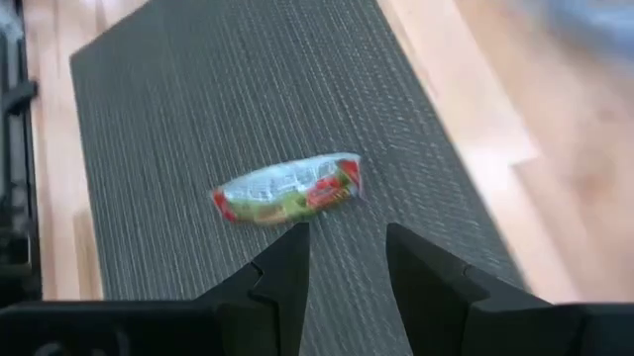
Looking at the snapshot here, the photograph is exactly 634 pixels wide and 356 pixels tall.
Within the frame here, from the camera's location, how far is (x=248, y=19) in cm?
32.7

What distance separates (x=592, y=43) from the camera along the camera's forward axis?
225mm

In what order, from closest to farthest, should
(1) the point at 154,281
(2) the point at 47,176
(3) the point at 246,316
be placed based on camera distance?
1. (3) the point at 246,316
2. (1) the point at 154,281
3. (2) the point at 47,176

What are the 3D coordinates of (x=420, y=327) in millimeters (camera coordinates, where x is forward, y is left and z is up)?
(79, -25, -36)

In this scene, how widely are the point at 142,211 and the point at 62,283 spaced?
12.2cm

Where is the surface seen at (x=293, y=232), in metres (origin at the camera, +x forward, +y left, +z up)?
(0.097, 0.007, -0.016)

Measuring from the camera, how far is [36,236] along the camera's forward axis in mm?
357

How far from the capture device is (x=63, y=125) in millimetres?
387

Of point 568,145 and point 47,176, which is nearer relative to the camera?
point 568,145

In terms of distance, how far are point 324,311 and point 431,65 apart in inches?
8.30

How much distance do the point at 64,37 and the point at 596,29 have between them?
1.871 ft

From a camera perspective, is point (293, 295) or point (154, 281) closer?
point (293, 295)

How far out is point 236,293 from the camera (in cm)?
6.1

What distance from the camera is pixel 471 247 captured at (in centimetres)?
22.3

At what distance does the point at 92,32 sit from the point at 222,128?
0.257 metres

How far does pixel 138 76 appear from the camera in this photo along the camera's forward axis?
0.362 m

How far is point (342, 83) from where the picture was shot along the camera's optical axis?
0.279m
